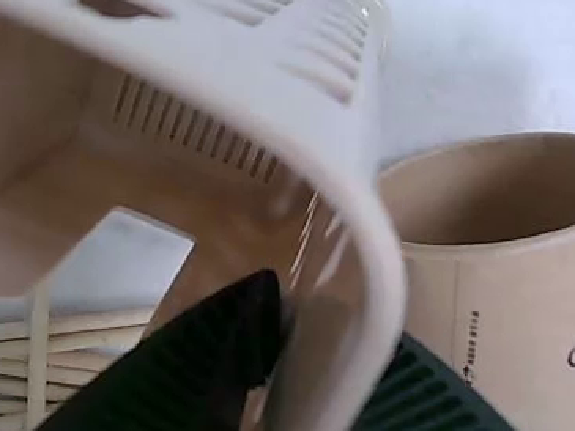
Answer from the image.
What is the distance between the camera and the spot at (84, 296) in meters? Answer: ~0.250 m.
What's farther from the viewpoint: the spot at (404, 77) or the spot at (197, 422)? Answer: The spot at (404, 77).
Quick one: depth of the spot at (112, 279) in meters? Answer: ~0.248 m.
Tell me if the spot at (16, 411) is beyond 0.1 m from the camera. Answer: Yes.
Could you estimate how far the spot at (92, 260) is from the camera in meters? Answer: ~0.247 m.
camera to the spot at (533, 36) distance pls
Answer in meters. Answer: ~0.220 m.
